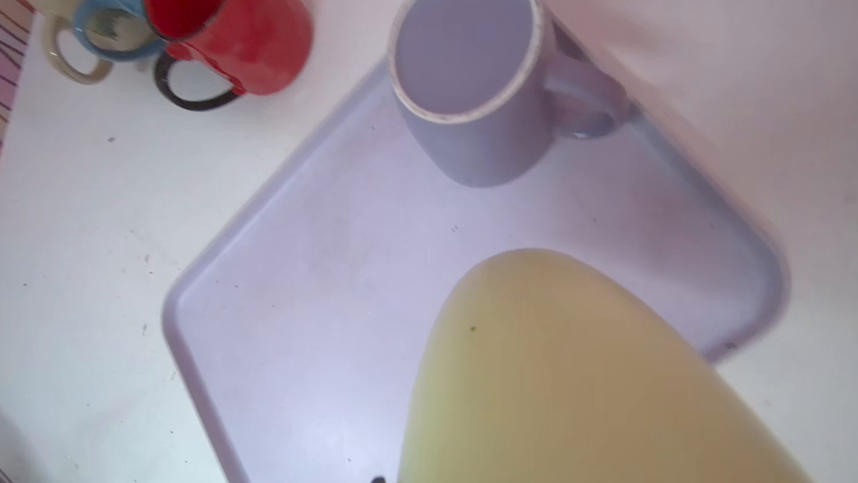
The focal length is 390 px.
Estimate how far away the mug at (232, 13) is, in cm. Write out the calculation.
Real span ≈ 10.6 cm
Opposite edges: (151, 25), (302, 4)
Span in the image = √((302 − 151)² + (25 − 4)²) = 152 px
Depth = focal length × real span ÷ span in the image = 390 × 10.6 ÷ 152 = 27.2 cm
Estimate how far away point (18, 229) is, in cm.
46.2
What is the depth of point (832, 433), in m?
0.19
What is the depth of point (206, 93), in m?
0.36
